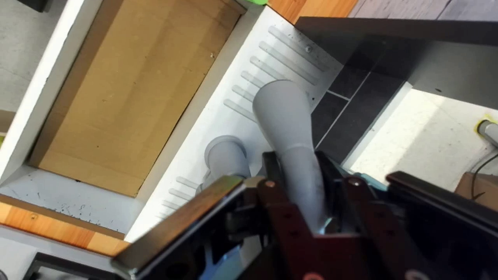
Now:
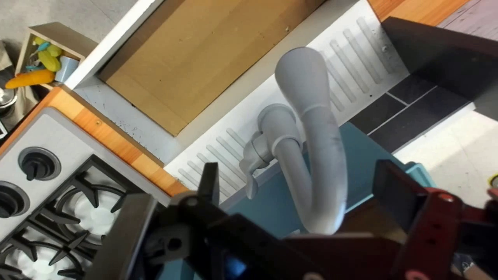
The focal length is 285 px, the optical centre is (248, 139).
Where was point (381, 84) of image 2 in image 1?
[319, 84]
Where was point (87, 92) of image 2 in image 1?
[15, 187]
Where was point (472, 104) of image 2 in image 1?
[407, 83]
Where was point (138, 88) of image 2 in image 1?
[77, 162]
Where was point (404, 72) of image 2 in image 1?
[337, 65]
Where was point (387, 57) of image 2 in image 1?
[314, 56]
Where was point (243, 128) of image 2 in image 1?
[193, 172]
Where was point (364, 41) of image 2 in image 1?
[284, 48]
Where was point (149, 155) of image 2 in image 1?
[104, 231]
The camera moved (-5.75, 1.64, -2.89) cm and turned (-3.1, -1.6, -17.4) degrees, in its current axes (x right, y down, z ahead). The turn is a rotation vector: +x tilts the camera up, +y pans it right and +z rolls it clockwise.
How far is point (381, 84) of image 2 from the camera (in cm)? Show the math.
Match in image 1: (319, 84)
Lens distortion: small
Corrected for the turn = (319, 84) rotated by (3.1, 1.6, 17.4) degrees = (344, 93)
Parallax in x = 344 − 381 = -37 px
Pixels from centre = 344 − 248 = 96 px
Depth = (focal length × move right − pixels from centre × move ahead) / parallax = (285 × (-5.75) − 96 × (-2.89)) / (-37) = (-1638.75 − (-277.44)) / (-37) = -1361.31 / (-37) = 36.8 cm
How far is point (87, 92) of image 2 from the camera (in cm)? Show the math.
Match in image 1: (15, 187)
Lens distortion: small
Corrected for the turn = (15, 187) rotated by (3.1, 1.6, 17.4) degrees = (27, 102)
Parallax in x = 27 − 87 = -60 px
Pixels from centre = 27 − 248 = -221 px
Depth = (focal length × move right − pixels from centre × move ahead) / parallax = (285 × (-5.75) − (-221) × (-2.89)) / (-60) = (-1638.75 − 638.69) / (-60) = -2277.44 / (-60) = 38.0 cm
